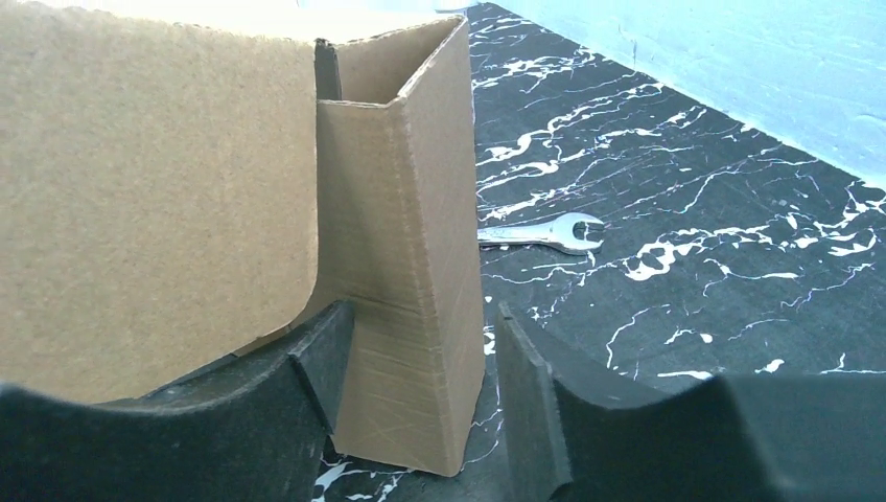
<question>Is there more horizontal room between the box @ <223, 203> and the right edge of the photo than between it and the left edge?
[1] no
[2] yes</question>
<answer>2</answer>
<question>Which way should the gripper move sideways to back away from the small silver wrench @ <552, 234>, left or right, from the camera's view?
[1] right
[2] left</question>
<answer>2</answer>
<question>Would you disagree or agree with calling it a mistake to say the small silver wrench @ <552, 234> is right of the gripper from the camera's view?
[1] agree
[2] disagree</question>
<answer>2</answer>
